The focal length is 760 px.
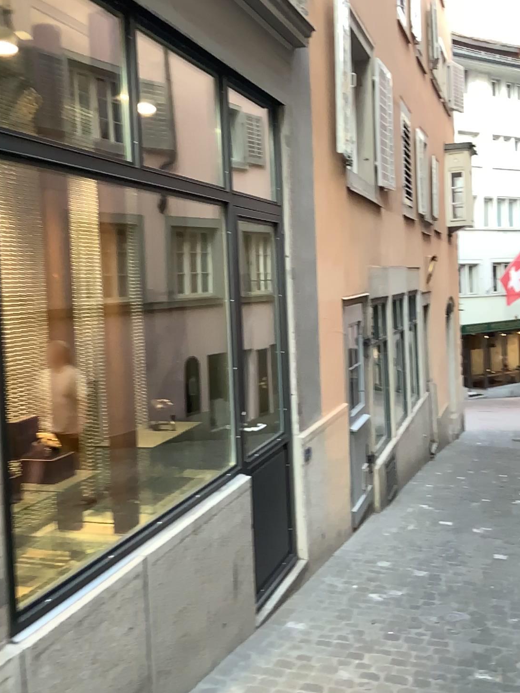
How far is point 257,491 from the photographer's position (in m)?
4.49

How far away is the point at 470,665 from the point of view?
12.4ft

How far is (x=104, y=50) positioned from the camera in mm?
2963

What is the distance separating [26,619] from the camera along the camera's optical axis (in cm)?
241

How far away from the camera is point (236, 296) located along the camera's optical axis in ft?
13.9

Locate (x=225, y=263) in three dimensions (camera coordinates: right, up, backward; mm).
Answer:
(-191, 458, -4169)

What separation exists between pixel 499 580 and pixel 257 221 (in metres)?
2.81

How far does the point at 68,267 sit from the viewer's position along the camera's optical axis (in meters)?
3.64

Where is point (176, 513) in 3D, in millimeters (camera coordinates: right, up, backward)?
(-380, -748, -3441)

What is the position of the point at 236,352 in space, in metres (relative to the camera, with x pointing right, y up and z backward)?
(-0.13, -0.03, -4.25)

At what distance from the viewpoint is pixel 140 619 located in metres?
3.01

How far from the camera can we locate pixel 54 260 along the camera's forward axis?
3538 millimetres

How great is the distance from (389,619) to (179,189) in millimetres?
2654

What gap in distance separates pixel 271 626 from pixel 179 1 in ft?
10.7

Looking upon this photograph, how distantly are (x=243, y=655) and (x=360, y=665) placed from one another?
566 millimetres

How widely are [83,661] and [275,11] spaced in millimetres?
3754

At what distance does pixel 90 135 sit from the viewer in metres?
2.81
